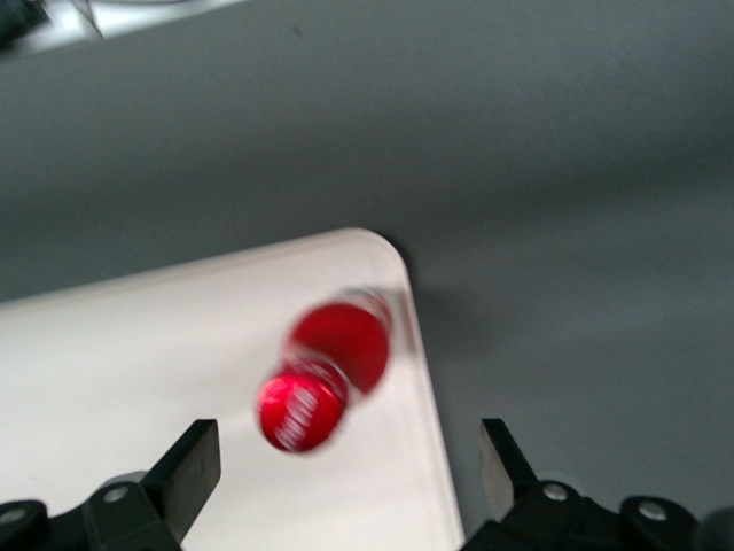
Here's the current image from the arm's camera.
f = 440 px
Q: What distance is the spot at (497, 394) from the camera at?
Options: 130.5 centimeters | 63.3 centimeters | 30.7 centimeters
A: 30.7 centimeters
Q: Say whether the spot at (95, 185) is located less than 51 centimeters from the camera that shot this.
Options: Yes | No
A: Yes
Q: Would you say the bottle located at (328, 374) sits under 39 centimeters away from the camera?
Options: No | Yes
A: Yes
